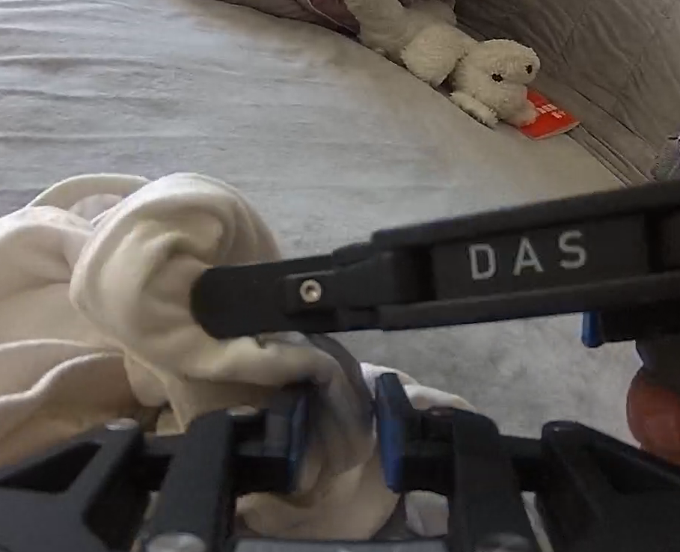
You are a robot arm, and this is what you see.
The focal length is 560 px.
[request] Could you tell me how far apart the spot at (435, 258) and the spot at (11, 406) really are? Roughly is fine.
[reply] 4 in.
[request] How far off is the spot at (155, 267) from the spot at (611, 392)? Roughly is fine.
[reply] 12 in.
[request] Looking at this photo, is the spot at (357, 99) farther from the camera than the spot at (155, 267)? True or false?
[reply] True.
